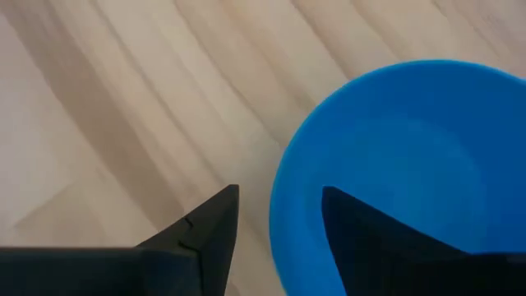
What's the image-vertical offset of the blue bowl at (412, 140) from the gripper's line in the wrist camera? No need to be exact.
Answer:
1 centimetre up
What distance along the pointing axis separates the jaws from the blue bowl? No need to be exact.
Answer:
4 centimetres
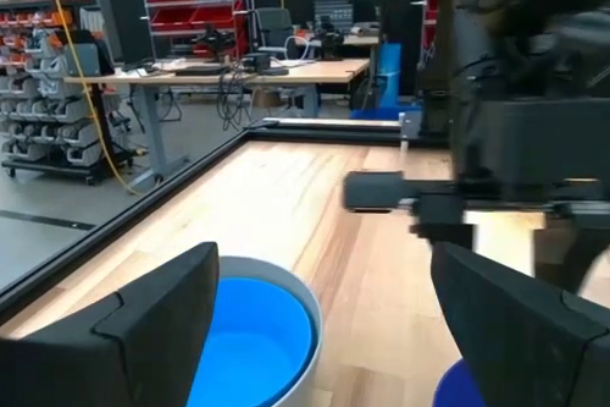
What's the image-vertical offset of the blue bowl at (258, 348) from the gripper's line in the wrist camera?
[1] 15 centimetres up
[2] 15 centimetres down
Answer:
[2]
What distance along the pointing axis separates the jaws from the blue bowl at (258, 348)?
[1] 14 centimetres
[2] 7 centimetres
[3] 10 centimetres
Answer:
[1]
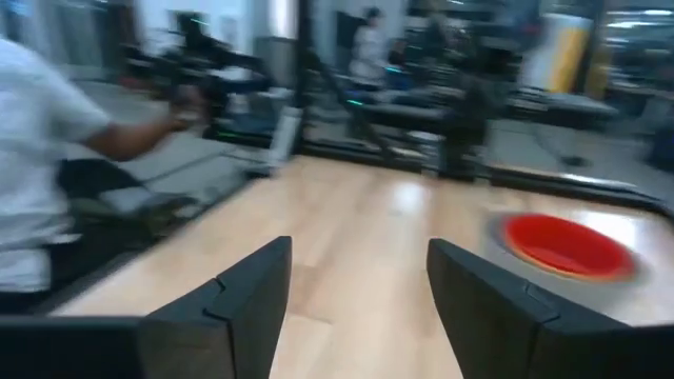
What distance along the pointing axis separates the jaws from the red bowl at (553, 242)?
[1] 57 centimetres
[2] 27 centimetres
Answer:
[2]
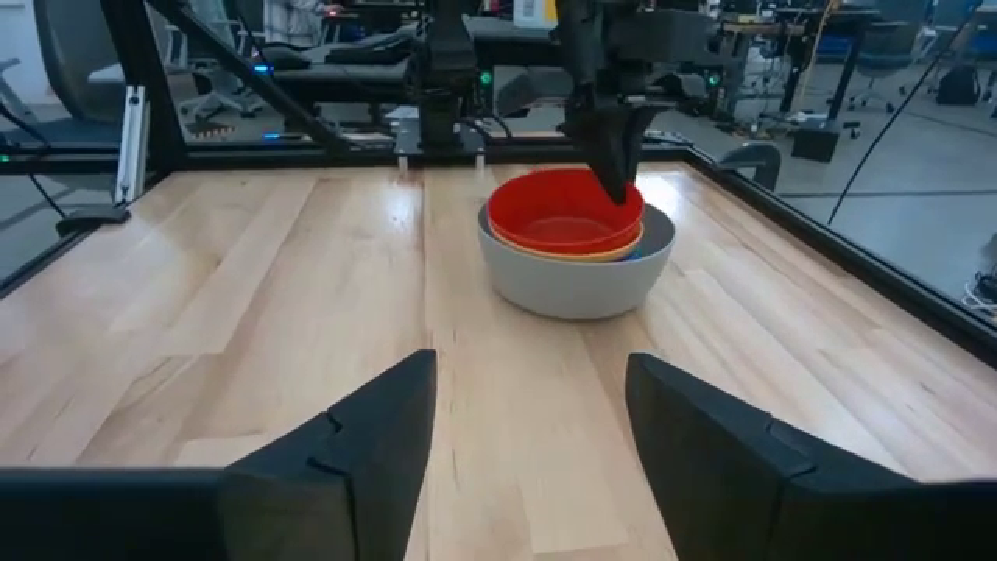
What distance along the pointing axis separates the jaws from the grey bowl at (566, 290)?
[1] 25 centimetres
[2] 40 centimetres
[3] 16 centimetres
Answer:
[1]
